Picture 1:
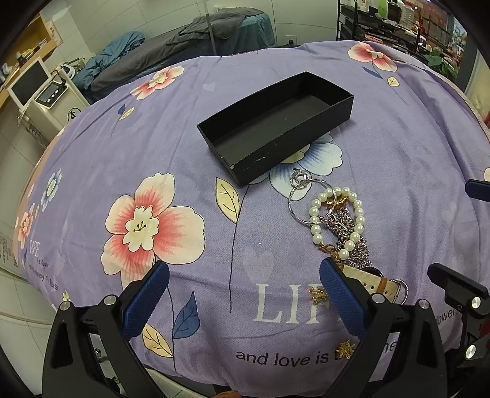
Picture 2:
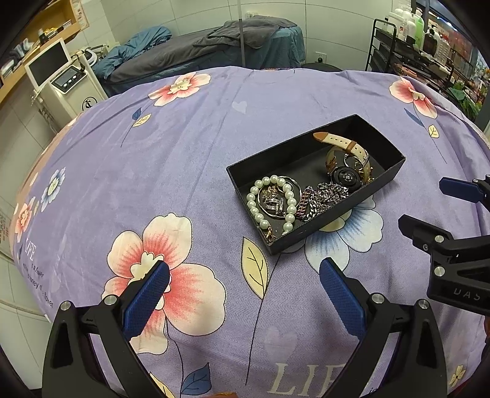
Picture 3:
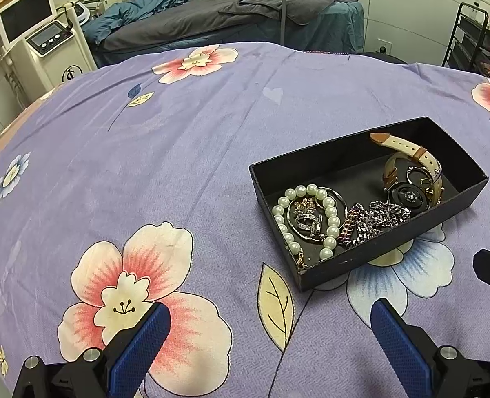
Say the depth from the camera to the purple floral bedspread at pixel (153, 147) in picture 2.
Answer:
roughly 28.4 centimeters
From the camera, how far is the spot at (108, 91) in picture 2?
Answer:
roughly 107.1 centimeters
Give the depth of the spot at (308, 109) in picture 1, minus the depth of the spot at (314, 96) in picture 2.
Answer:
-5.2 centimeters
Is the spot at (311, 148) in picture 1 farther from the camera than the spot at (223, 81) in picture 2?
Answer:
nope
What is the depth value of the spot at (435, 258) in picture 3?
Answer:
roughly 15.2 centimeters
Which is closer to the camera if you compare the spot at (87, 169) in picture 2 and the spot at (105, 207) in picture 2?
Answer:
the spot at (105, 207) in picture 2
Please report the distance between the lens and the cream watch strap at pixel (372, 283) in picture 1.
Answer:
roughly 9.3 centimeters
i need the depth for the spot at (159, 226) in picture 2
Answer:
roughly 20.7 centimeters
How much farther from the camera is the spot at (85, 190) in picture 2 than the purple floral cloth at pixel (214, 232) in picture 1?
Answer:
7.1 centimeters
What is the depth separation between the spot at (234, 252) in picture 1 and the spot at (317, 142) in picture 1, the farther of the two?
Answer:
roughly 4.1 centimeters
